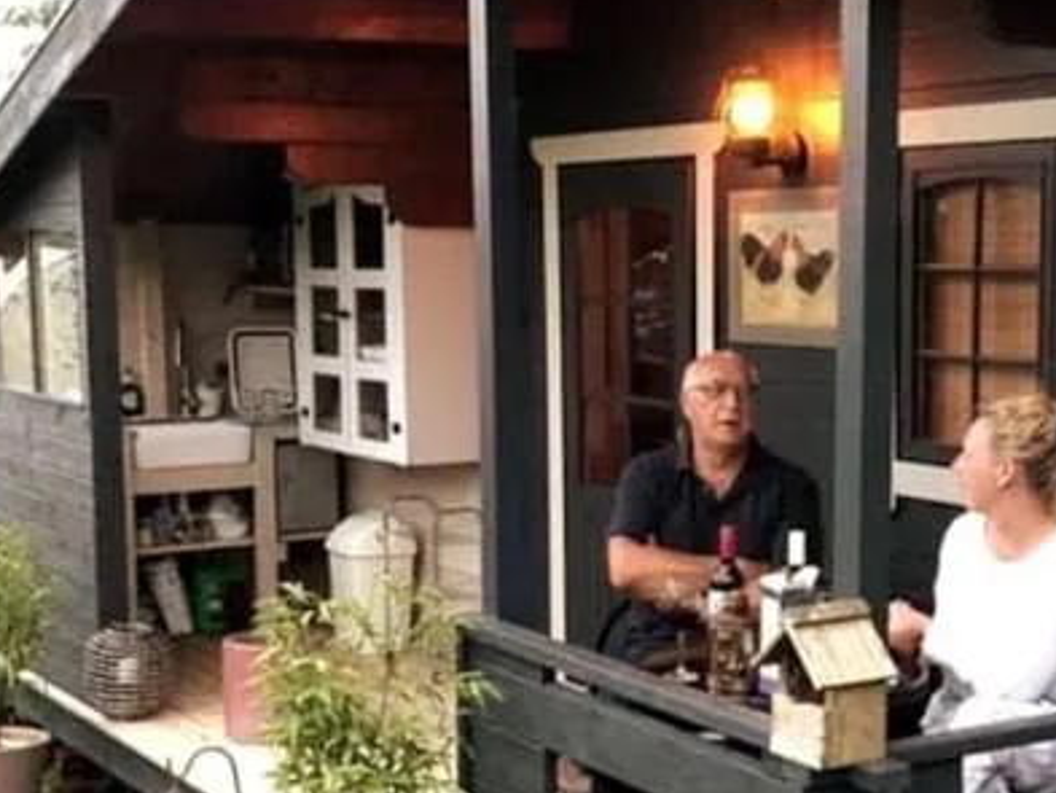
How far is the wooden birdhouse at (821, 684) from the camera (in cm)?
269.3
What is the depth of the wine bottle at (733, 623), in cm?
355.2
